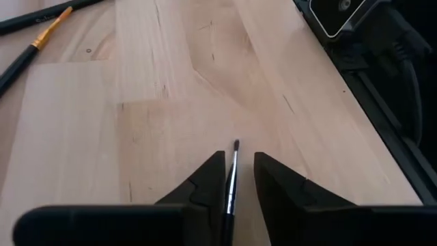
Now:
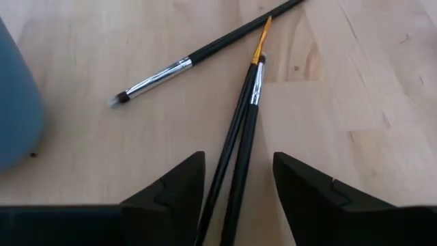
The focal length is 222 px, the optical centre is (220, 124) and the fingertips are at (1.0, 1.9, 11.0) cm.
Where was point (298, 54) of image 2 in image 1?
[94, 38]
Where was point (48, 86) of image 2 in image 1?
out of view
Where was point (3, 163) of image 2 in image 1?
out of view
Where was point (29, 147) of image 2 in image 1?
out of view
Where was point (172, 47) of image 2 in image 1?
out of view
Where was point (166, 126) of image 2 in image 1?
out of view
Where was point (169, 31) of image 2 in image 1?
out of view
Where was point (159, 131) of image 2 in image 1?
out of view
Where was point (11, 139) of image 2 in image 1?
out of view
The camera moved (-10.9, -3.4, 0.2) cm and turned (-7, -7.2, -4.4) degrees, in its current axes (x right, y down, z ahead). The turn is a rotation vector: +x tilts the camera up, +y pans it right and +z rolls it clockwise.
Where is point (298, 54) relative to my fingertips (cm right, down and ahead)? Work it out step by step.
Match in image 1: (94, 38)
Lens distortion: small
With the camera's turn undone = (94, 38) rotated by (7, 7.2, 4.4) degrees = (130, 3)
Shift in x = 130 − 298 = -168 px
Pixels from centre = 130 − 220 = -90 px
Depth = (focal length × move right − pixels from centre × move ahead) ÷ shift = (222 × (-10.9) − (-90) × 0.2) ÷ (-168) = (-2419.8 − (-18)) ÷ (-168) = -2401.8 ÷ (-168) = 14.3 cm
Right of the camera = (x − centre x) × depth ÷ focal length = (298 − 220) × 14.3 ÷ 222 = 5.0 cm
Down from the camera = (y − centre y) × depth ÷ focal length = (54 − 124) × 14.3 ÷ 222 = -4.5 cm
From the fingertips = (right, down, depth) − fingertips = (5.0, -4.5, 14.3) − (1.0, 1.9, 11.0) = (4.0, -6.4, 3.3) cm
Between the fingers? no
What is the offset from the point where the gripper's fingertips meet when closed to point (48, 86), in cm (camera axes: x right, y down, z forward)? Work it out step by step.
Match in image 1: out of view, so can't triangulate
Depth by eye ≈ 12.3 cm
Right of the camera ≈ -9.7 cm
Down from the camera ≈ -2.2 cm
From the fingertips = (right, down, depth) − fingertips = (-9.7, -2.2, 12.3) − (1.0, 1.9, 11.0) = (-10.7, -4.1, 1.3) cm
Between the fingers? no
